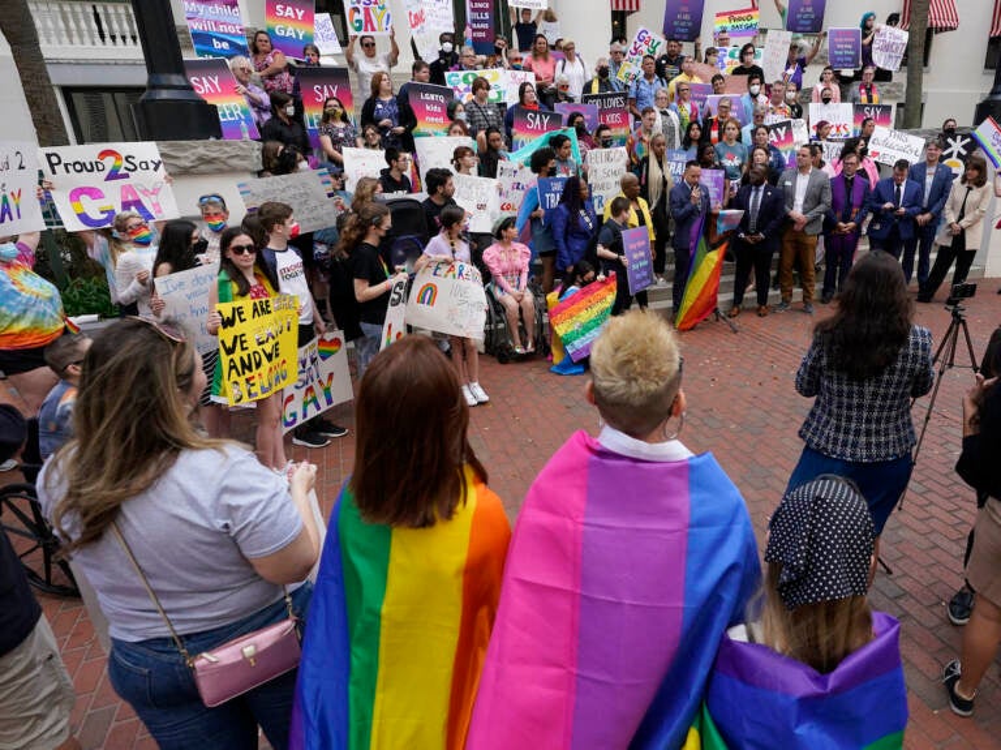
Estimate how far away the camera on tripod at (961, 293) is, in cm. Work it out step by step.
Edges: (946, 301), (977, 285)
True size ≈ 25.1 cm
Size in pixels = √((977 - 946)² + (301 - 285)²) = 35 px
Focal length ≈ 620 px
Depth = focal length · true size / size in pixels = 620 · 25.1 / 35 = 444.6 cm
